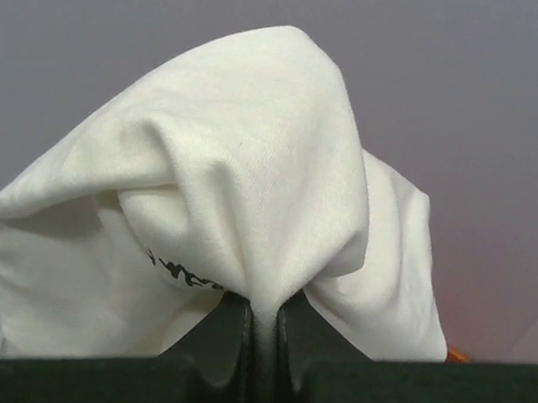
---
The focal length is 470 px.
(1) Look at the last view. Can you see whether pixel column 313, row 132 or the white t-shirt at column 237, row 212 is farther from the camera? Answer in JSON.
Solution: {"estimate": "pixel column 313, row 132"}
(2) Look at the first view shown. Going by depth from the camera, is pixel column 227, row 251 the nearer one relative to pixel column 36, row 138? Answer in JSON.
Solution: {"estimate": true}
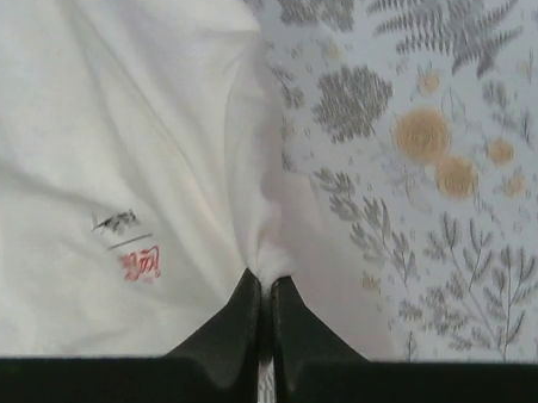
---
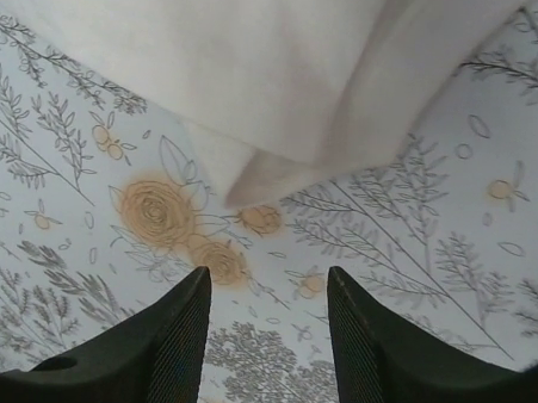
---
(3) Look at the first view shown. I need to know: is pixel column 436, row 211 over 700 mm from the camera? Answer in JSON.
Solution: {"estimate": false}
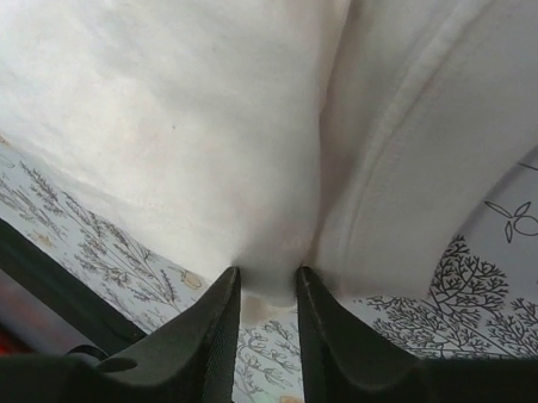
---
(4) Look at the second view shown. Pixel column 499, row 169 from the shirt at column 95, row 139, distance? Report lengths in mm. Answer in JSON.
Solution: {"estimate_mm": 289}
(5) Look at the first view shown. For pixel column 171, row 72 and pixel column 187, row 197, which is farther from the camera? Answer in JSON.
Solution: {"estimate": "pixel column 171, row 72"}
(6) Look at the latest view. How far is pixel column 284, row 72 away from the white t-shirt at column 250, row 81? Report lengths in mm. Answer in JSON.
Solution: {"estimate_mm": 10}
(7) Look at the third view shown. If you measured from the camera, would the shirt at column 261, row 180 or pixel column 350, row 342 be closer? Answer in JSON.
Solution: {"estimate": "pixel column 350, row 342"}
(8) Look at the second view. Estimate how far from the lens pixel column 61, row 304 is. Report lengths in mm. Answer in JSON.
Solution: {"estimate_mm": 354}
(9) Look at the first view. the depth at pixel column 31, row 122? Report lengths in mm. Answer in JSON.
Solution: {"estimate_mm": 610}
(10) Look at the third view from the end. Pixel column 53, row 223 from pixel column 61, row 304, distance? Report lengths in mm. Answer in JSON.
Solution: {"estimate_mm": 63}
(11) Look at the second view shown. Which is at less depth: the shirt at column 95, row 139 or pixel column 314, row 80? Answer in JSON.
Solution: {"estimate": "shirt at column 95, row 139"}
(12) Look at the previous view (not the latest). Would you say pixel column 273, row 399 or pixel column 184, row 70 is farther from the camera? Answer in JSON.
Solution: {"estimate": "pixel column 273, row 399"}
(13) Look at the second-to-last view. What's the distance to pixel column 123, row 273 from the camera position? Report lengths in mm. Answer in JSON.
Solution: {"estimate_mm": 272}
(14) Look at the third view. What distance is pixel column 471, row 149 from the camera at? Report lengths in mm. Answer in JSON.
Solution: {"estimate_mm": 185}
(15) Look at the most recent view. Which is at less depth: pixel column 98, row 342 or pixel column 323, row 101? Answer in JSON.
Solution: {"estimate": "pixel column 323, row 101"}
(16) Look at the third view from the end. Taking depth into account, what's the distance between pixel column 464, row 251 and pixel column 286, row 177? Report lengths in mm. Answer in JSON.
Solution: {"estimate_mm": 143}
